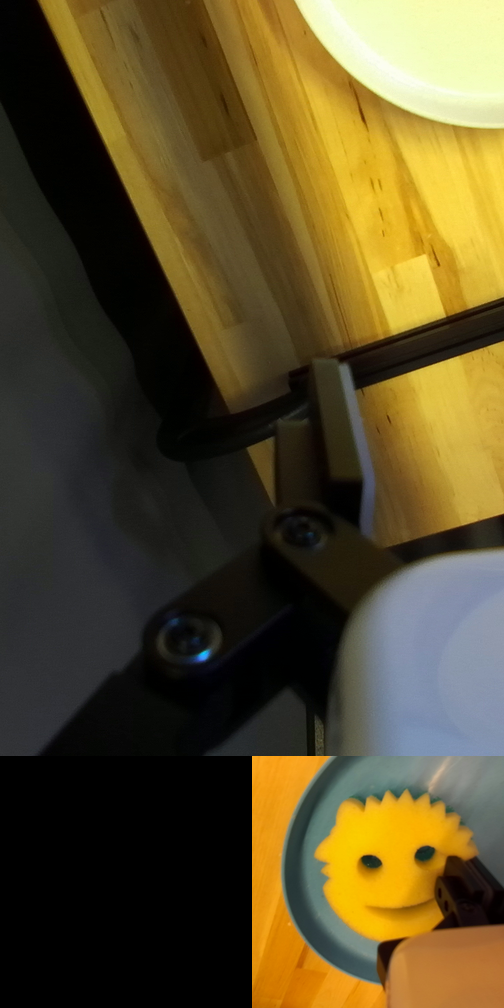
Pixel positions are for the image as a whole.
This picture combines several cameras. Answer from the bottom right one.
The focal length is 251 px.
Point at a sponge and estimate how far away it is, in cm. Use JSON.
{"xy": [390, 838], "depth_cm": 14.7}
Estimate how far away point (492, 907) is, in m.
0.117
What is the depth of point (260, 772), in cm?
16.5
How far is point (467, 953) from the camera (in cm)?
7.0
